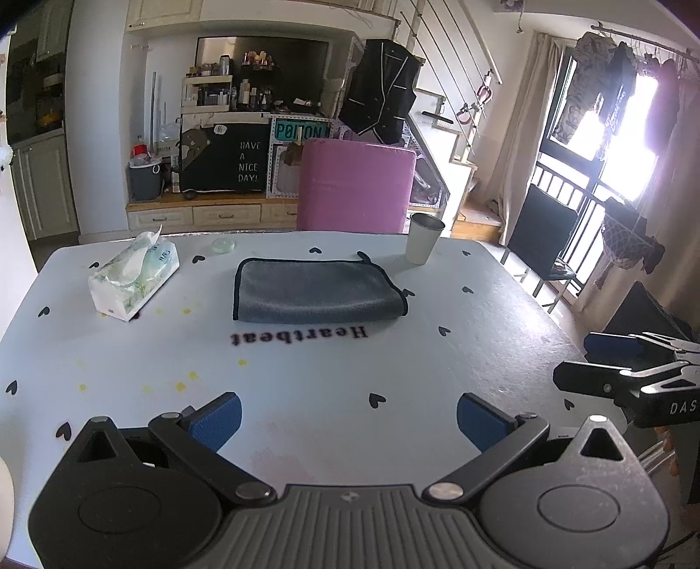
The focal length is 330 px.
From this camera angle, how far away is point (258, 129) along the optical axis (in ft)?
5.950

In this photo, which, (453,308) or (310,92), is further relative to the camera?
(310,92)

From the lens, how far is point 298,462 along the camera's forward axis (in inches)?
14.19

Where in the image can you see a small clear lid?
[223, 245]

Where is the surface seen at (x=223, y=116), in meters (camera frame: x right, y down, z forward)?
(-0.808, -1.307, 1.701)

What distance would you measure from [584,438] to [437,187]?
266.5cm

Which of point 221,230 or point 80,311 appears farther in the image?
point 221,230

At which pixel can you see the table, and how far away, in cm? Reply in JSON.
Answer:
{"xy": [481, 350], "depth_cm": 56.7}

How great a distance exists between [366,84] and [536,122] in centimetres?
176.0

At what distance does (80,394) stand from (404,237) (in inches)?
32.14

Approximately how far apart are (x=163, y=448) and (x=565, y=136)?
2427 millimetres

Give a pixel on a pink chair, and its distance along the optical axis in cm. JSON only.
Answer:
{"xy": [355, 186], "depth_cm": 197.6}

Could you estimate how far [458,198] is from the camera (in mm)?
2519

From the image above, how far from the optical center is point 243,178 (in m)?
2.034

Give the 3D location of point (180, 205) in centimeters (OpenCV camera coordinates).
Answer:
(-115.3, -78.1, 193.9)

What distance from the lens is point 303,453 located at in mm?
371

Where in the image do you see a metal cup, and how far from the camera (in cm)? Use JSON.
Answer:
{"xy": [424, 239], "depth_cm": 70.7}

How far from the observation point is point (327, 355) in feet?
1.634

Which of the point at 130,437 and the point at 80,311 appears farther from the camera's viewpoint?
the point at 80,311

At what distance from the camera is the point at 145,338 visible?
44.8cm

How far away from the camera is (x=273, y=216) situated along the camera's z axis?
2.211 metres

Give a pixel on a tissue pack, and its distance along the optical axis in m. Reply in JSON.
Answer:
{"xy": [134, 280], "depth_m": 0.453}
